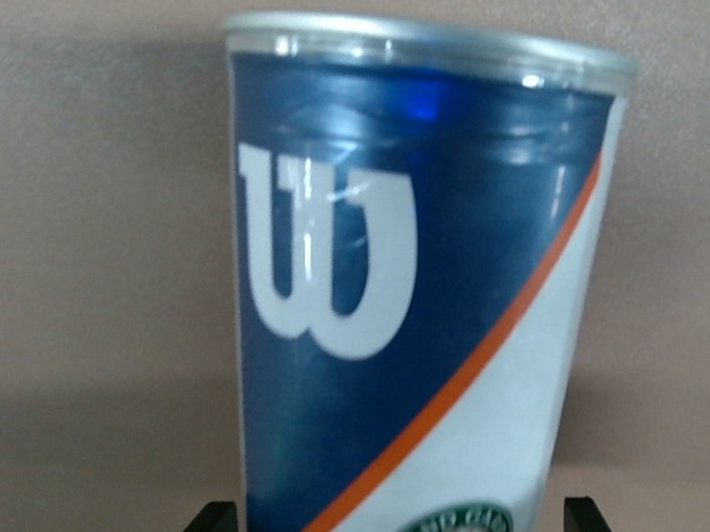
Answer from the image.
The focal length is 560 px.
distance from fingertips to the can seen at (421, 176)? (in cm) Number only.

11.2

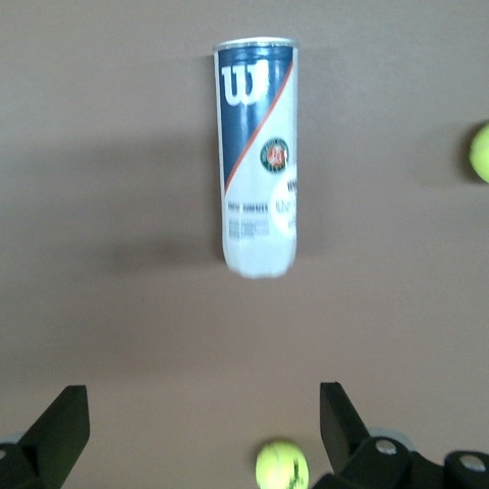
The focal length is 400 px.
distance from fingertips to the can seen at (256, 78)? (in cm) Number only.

25.3

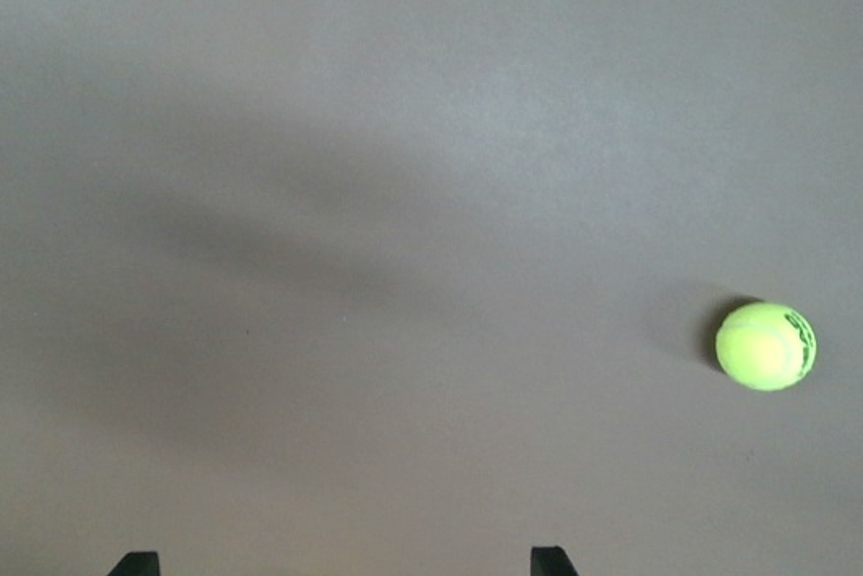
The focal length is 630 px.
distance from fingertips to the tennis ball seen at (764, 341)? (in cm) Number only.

40.7

